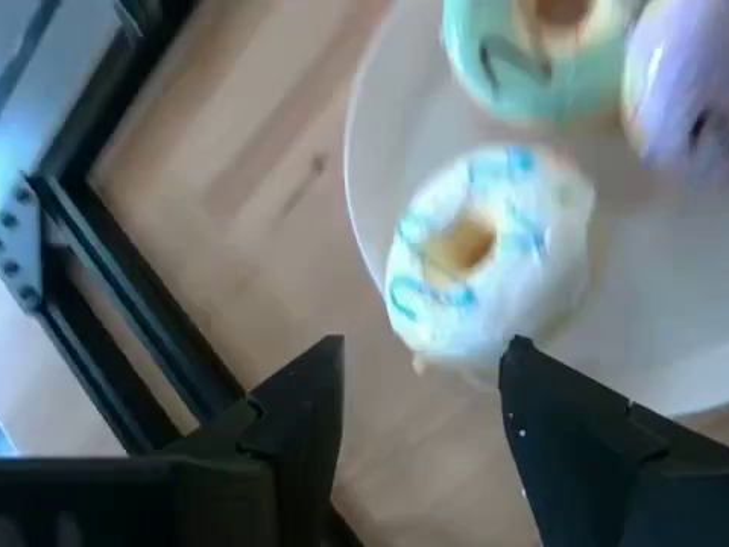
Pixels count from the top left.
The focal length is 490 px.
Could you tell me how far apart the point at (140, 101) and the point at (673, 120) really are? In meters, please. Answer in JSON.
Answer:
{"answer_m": 0.259}
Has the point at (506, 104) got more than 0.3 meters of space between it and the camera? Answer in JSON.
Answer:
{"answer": false}
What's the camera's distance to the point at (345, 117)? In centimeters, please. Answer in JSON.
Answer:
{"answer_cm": 22.8}
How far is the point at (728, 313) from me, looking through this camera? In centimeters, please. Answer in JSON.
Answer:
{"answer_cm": 16.5}
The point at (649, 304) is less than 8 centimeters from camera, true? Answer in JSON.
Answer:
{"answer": false}
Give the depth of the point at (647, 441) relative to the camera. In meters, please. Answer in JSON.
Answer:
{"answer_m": 0.062}
